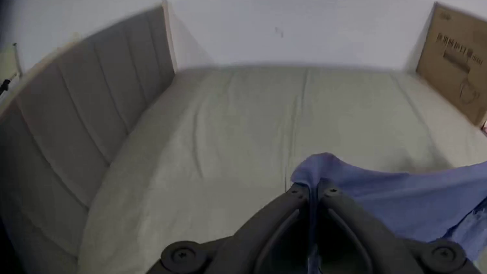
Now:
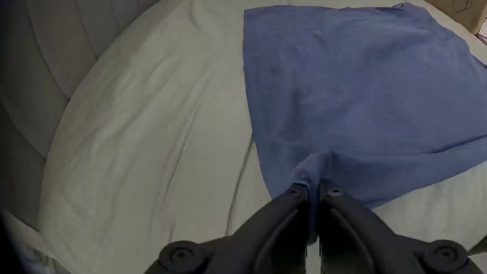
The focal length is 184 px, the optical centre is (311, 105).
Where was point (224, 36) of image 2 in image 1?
[225, 201]
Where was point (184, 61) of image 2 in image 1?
[194, 227]
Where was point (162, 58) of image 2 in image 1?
[172, 212]
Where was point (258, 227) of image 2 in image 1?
on the gripper
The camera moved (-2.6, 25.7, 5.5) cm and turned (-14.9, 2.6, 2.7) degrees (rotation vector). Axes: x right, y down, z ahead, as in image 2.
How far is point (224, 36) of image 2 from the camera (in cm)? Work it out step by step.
Match in image 1: (225, 201)
Lens distortion: too large to triangulate
Depth ≈ 31.7 cm
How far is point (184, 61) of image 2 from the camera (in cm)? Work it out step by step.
Match in image 1: (194, 227)
Lens distortion: too large to triangulate
Depth ≈ 26.0 cm
